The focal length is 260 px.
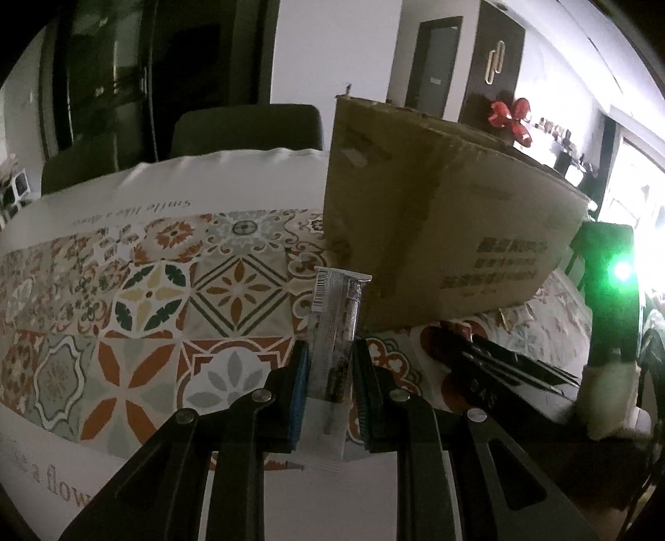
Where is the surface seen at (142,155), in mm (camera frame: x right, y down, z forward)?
(-1108, -755, 1070)

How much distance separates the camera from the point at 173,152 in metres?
0.471

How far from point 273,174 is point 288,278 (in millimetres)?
264

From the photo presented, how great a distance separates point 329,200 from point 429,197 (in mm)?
142

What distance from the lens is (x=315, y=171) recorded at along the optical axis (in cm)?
43.3

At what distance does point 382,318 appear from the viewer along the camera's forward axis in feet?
0.591

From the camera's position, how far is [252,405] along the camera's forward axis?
0.070m

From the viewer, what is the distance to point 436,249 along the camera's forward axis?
0.138 m

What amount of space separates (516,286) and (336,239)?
7.19 inches

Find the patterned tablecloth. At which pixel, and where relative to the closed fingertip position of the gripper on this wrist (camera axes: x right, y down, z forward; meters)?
(145, 291), offset (-0.174, -0.026, 0.066)

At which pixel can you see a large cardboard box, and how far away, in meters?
(437, 207), 0.117 meters

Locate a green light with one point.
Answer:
(621, 270)

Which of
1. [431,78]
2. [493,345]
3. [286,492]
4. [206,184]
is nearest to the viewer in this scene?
[286,492]

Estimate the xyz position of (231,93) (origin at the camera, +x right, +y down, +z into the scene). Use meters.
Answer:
(-0.533, -1.035, 1.033)

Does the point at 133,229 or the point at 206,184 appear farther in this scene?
the point at 206,184

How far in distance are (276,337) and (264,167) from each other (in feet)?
1.204

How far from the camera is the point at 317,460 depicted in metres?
0.093

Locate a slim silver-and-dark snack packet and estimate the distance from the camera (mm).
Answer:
[336,316], 124 mm

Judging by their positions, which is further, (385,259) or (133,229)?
(133,229)

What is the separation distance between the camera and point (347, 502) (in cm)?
10.6

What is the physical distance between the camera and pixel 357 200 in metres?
0.166
